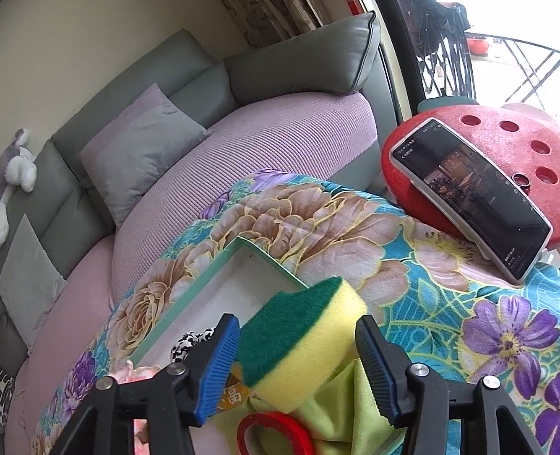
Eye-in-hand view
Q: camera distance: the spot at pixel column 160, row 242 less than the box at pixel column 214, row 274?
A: no
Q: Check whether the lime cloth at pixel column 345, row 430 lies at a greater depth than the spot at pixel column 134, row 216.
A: no
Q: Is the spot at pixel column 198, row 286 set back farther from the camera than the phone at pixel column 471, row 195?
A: yes
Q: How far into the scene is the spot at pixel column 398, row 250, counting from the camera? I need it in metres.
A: 0.195 m
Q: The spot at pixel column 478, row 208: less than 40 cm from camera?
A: yes
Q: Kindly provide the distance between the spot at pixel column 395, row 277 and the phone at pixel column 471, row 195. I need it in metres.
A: 0.098 m
